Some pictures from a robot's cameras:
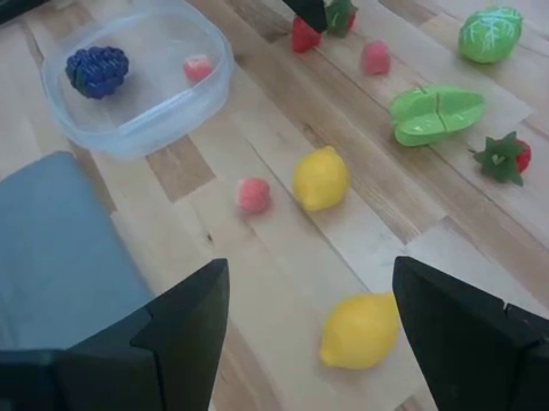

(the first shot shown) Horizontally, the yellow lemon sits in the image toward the right.
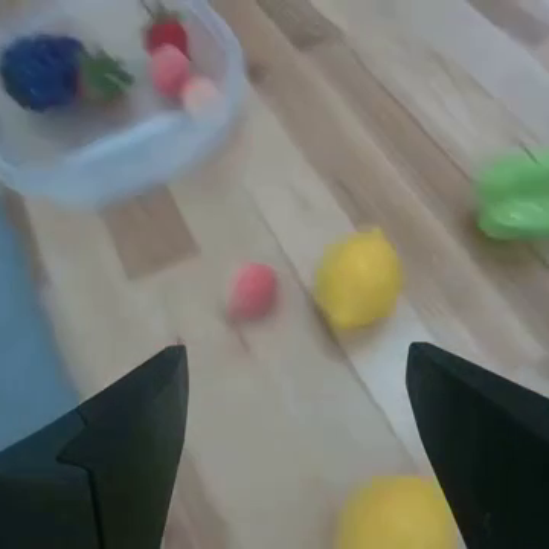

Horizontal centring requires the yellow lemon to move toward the left.
